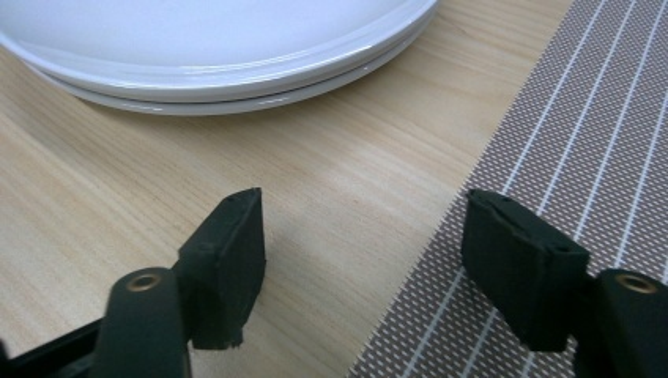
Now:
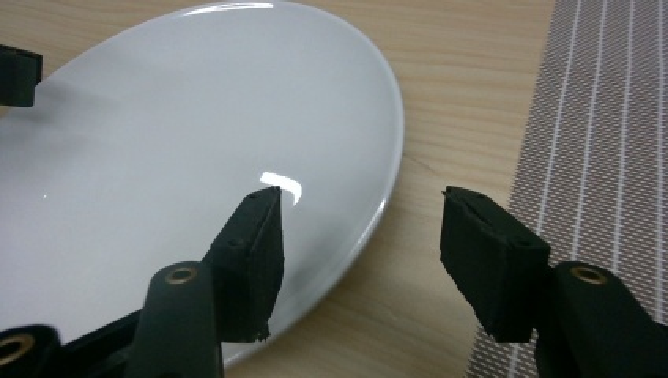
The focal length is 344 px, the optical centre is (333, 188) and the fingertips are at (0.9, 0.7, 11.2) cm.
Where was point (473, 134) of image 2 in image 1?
[511, 17]
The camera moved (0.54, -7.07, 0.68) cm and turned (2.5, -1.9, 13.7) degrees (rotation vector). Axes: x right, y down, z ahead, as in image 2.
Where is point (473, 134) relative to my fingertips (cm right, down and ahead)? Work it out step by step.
In image 1: (511, 17)
Lens distortion: small
Without the rotation = (511, 17) rotated by (-2.5, 1.9, -13.7) degrees = (477, -5)
Parallax in y = -5 - 134 = -139 px
Pixels from centre = -5 - 188 = -193 px
Depth = (focal length * move down - pixels from centre * move ahead) / parallax = (344 * (-7.07) - (-193) * 0.68) / (-139) = (-2432.08 - (-131.24)) / (-139) = -2300.84 / (-139) = 16.6 cm
Right of the camera = (x - centre x) * depth / focal length = (473 - 333) * 16.6 / 344 = 6.8 cm
Down from the camera = (y - centre y) * depth / focal length = (134 - 188) * 16.6 / 344 = -2.6 cm
From the fingertips = (right, down, depth) - fingertips = (6.8, -2.6, 16.6) - (0.9, 0.7, 11.2) = (5.9, -3.3, 5.4) cm
Between the fingers? no
